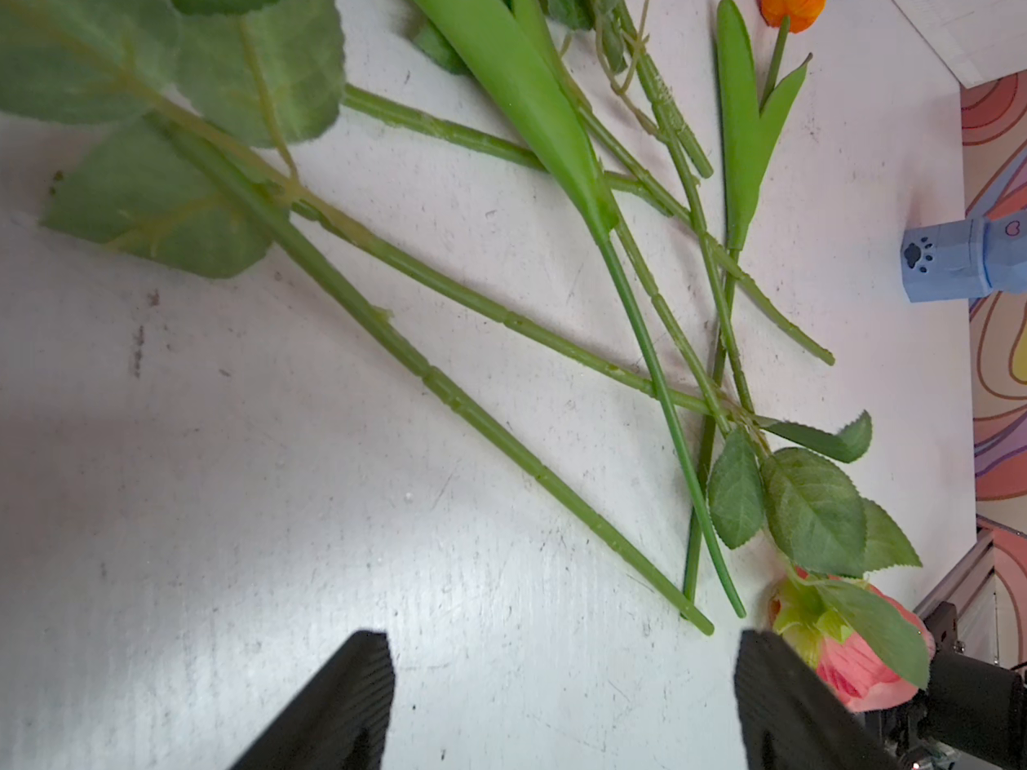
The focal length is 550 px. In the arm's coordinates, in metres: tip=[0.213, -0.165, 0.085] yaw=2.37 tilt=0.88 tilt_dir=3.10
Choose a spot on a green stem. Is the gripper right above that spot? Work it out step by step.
Green stem: at (195, 148)
Going straight down, the gripper lands at: (376, 565)
Offset right in the picture ≈ -0.049 m
Offset up in the picture ≈ 0.090 m
Picture right, in the arm's axes = (cos(yaw), sin(yaw)) = (cos(2.37), sin(2.37)) = (-0.717, 0.697)
Picture up, in the arm's axes = (-sin(yaw), cos(yaw)) = (-0.697, -0.717)
Move = offset right · picture right + offset up · picture up = -0.049 · (-0.717, 0.697) + 0.090 · (-0.697, -0.717) = (-0.028, -0.099) m
Target = tip + move = (0.213, -0.165) + (-0.028, -0.099) = (0.185, -0.264) m
Length of the move = √((-0.028)² + (-0.099)²) = 0.103 m
Lined up (within 0.02 m)? 0.103 ≥ 0.02, so no
